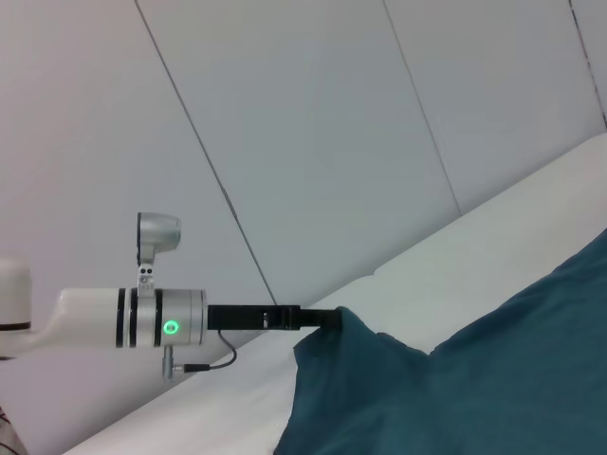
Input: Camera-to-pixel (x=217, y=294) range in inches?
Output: roughly 34.0 in
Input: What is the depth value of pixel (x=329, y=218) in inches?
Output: roughly 36.5 in
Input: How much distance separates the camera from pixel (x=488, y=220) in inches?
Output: roughly 36.7 in
